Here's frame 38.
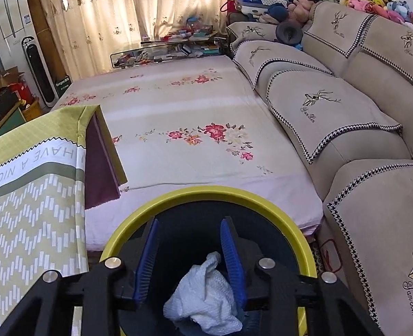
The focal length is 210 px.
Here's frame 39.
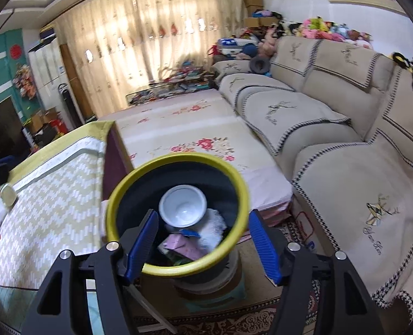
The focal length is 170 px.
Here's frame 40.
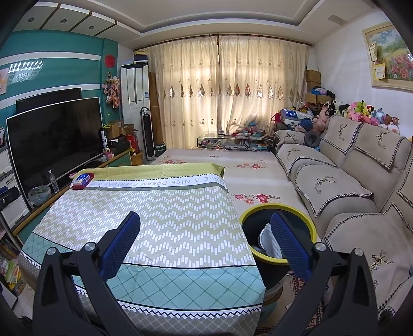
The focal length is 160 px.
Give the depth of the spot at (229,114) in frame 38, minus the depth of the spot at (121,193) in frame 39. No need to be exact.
1.0 metres.
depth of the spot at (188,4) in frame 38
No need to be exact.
2.0 metres.
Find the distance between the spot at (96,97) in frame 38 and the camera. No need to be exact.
1.6 metres.
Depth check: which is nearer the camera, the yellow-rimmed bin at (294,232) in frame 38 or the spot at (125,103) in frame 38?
The yellow-rimmed bin at (294,232) in frame 38.
